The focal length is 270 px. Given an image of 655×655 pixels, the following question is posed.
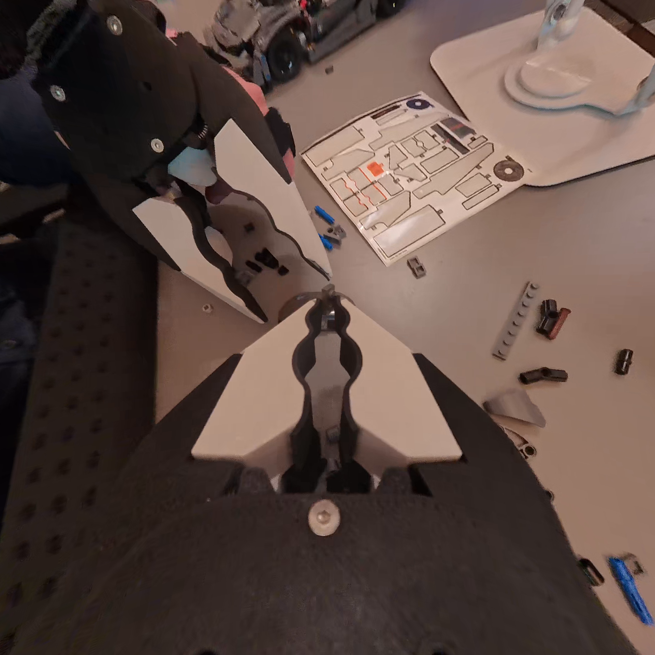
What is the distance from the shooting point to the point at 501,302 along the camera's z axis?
0.650 ft

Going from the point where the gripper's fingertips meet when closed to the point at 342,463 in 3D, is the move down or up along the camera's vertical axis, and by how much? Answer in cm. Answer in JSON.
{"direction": "down", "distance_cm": 10.1}

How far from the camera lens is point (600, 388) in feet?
0.553

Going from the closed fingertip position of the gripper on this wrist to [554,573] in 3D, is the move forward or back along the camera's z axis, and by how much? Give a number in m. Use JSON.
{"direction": "back", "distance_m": 0.106}

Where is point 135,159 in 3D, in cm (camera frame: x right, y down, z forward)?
(-9.8, -8.6, 14.0)

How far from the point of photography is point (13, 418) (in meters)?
0.235

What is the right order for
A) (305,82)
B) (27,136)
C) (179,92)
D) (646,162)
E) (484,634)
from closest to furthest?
(484,634)
(179,92)
(646,162)
(27,136)
(305,82)

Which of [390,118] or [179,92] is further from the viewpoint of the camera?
[390,118]

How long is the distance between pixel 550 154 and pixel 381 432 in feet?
0.972

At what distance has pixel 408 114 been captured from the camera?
0.906 ft

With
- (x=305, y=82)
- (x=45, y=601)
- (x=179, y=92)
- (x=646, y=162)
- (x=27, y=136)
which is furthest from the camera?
(x=305, y=82)

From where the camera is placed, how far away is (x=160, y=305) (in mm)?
248

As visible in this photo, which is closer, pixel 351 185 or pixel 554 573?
pixel 554 573

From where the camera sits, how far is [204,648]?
0.120 feet

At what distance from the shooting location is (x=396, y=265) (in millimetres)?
223

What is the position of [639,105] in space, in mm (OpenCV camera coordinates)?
(250, -178, 220)

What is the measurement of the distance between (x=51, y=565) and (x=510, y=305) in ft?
1.101

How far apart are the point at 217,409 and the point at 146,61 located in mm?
158

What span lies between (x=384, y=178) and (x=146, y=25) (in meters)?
0.188

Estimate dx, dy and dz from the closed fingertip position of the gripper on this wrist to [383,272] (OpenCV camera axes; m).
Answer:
(0.045, -0.030, 0.071)

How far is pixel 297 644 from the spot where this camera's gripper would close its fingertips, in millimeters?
129

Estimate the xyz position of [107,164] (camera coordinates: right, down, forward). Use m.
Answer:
(-0.112, -0.083, 0.140)

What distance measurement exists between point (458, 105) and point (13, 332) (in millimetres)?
473

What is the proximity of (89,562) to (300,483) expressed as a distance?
0.144m

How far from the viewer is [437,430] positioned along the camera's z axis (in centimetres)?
7.0

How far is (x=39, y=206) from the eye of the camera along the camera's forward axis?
45.7cm

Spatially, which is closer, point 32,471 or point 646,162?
point 32,471
